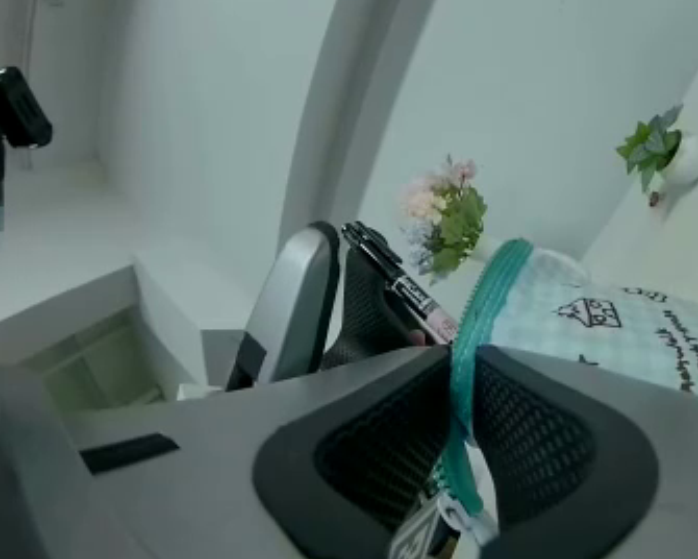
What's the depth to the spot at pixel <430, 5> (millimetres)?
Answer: 542 millimeters
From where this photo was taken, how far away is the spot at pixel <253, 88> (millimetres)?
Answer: 774 millimeters
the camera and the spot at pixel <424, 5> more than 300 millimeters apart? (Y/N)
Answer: Y
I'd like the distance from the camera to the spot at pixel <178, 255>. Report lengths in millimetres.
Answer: 1286 millimeters
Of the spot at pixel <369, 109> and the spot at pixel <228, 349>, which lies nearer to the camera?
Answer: the spot at pixel <369, 109>
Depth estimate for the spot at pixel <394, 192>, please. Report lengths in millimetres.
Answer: 816 millimeters
